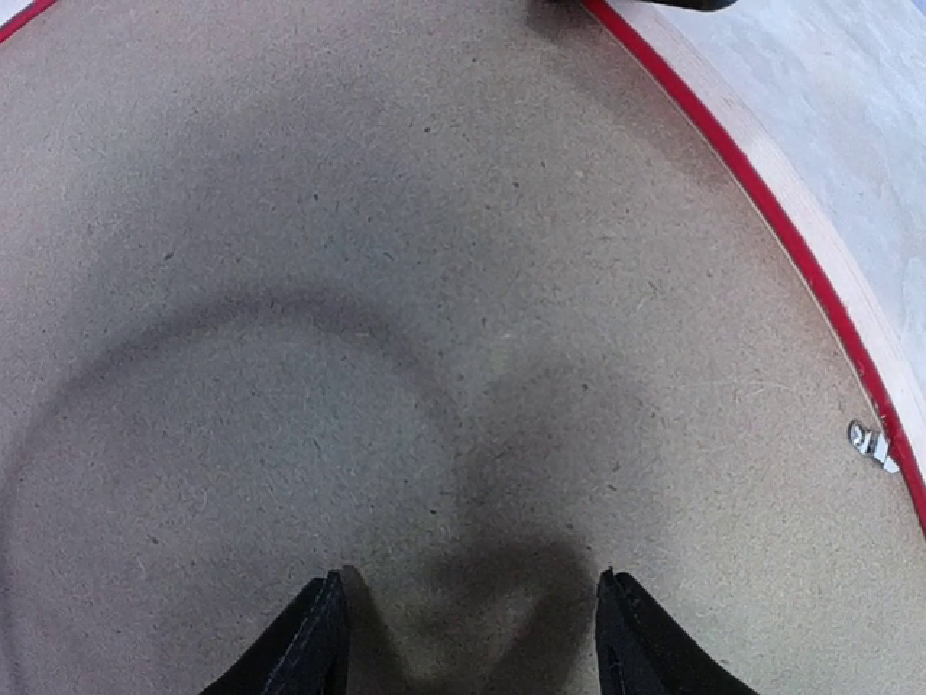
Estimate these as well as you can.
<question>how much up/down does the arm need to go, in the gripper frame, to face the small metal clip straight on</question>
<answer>About 14 millimeters up.</answer>
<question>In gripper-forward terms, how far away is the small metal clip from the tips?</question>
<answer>Still 25 millimeters.</answer>
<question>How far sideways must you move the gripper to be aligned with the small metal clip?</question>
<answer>Should be 115 millimeters to the right.</answer>
